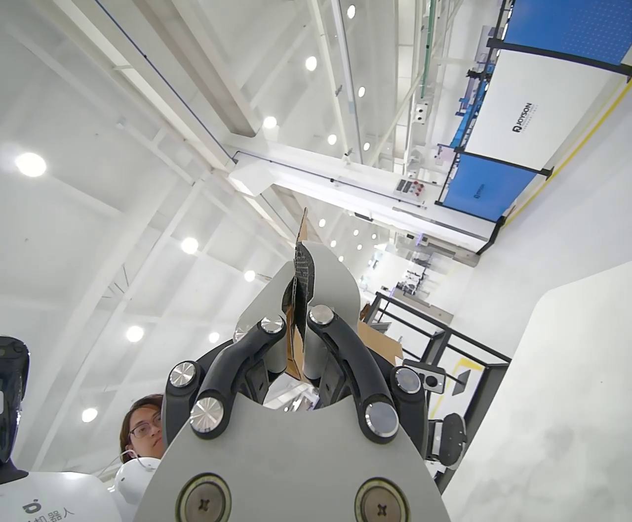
The surface at <404, 23> appears at a camera distance of 381 cm.
Of the surface at <387, 56> and the surface at <454, 183>, the camera is closer to the surface at <454, 183>.
The nearer to the camera, of the surface at <83, 201> and the surface at <315, 10>, is the surface at <83, 201>.
Along the camera's viewing axis, the surface at <247, 409> is 6 cm out.
In this image, the depth of the surface at <149, 108> is roughly 249 cm.
The surface at <83, 201> and the surface at <247, 409> are 324 cm apart.
